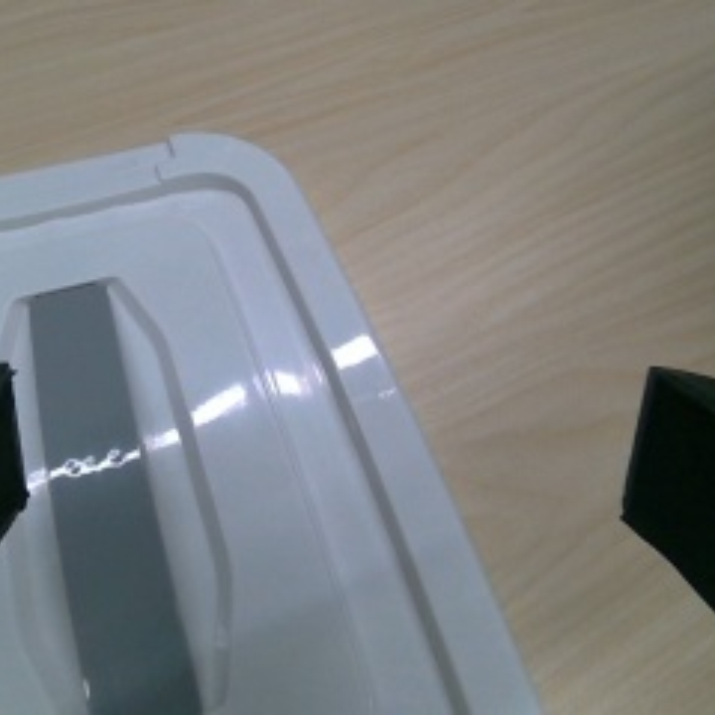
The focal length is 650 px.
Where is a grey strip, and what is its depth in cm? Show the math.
Pixel: (123, 603)
Opposite edges: (56, 517), (149, 497)
Size in the image = √((149 − 56)² + (517 − 497)²) = 95 px
Physical size ≈ 2.6 cm
Depth = focal length × physical size ÷ size in the image = 650 × 2.6 ÷ 95 = 17.8 cm
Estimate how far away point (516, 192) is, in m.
0.243
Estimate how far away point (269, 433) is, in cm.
19.0
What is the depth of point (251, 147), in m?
0.237
